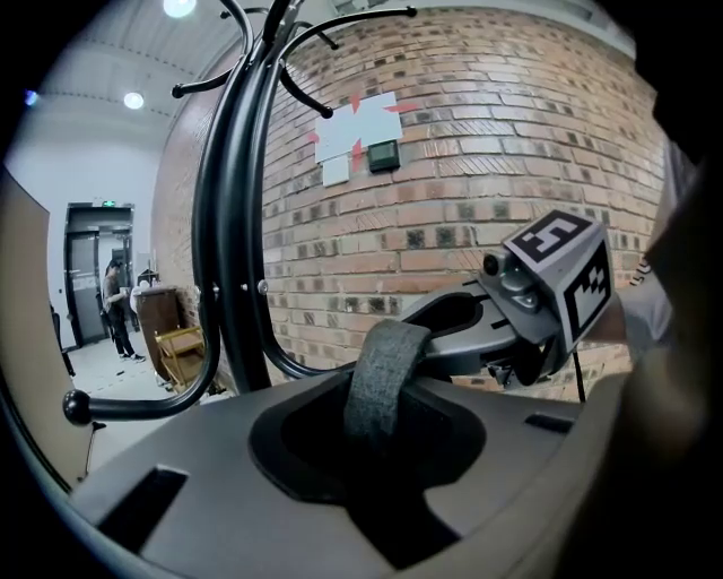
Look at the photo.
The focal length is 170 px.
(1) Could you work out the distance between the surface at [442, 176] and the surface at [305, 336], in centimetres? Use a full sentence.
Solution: The direct distance between the surface at [442, 176] and the surface at [305, 336] works out to 66.6cm.
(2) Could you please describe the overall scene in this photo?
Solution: This is a fisheye view of an indoor space with a black coat-rack-like stand with curved hooks in front of a brick wall. A device with black-and-white square markers is at the right, and a grey and black object with a fabric loop fills the foreground. In the background on the left, someone is standing near a doorway.
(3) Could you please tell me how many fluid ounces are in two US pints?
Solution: There are 32 US fluid ounces in two US pints.
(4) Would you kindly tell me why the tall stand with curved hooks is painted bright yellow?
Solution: The stand with curved hooks is actually black, not bright yellow.
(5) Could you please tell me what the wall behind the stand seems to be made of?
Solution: It seems to be made of brick.
